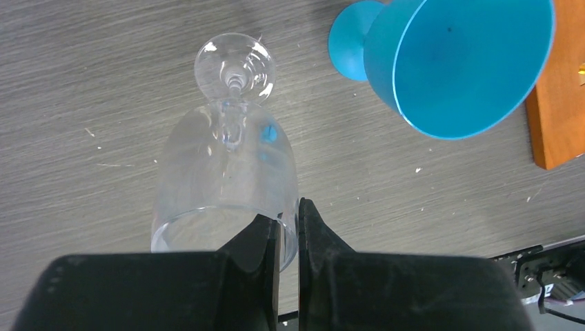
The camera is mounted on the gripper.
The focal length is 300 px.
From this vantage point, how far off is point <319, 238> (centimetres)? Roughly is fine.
Maybe 9 cm.
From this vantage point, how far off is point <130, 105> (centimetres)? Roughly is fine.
Maybe 29 cm.
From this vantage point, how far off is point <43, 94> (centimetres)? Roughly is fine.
Maybe 28 cm.
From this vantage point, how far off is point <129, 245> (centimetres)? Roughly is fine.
Maybe 36 cm.
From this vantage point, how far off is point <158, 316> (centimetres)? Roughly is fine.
Maybe 3 cm.
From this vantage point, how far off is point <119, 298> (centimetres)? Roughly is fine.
Maybe 3 cm.
